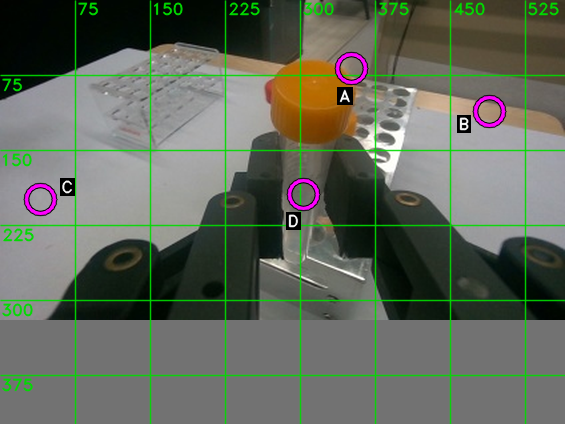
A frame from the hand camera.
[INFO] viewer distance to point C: 0.30 meters
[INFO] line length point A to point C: 2.18 meters
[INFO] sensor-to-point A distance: 2.20 meters
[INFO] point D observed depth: 0.09 meters
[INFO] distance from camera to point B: 0.46 meters
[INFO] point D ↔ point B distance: 0.50 meters
